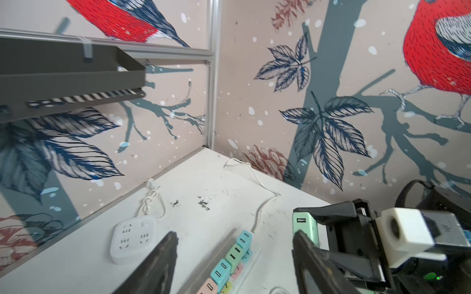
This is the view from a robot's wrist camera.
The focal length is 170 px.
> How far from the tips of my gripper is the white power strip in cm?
Approximately 42.6 centimeters
